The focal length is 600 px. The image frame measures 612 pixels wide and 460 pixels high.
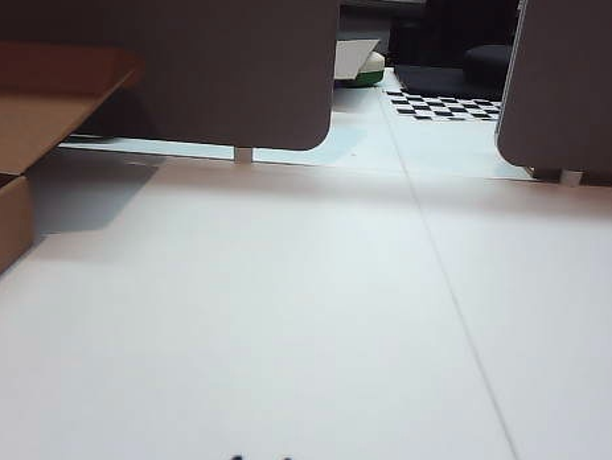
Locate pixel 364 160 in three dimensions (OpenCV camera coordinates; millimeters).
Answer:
(75, -89, 773)

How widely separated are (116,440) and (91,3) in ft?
1.63

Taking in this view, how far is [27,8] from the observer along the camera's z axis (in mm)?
654

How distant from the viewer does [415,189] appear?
68.7cm

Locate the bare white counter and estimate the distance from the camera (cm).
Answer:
[328, 332], 42.0 cm

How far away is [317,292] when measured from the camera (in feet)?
1.53

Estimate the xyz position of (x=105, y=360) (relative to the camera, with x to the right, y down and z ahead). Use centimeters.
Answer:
(-12.5, 8.1, 37.7)

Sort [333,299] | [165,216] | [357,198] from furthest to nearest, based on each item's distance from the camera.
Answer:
[357,198] > [165,216] > [333,299]

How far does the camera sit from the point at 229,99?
2.273 ft

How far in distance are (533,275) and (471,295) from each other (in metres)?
0.08

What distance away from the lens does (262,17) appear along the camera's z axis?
65.1 cm

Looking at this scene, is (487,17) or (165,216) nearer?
(165,216)

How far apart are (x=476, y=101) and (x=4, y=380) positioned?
982 mm

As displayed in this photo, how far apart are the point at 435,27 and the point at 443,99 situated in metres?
2.09

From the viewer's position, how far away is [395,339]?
41.8cm

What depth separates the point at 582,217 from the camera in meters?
0.65

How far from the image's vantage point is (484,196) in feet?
2.24

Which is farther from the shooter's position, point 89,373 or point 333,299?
point 333,299
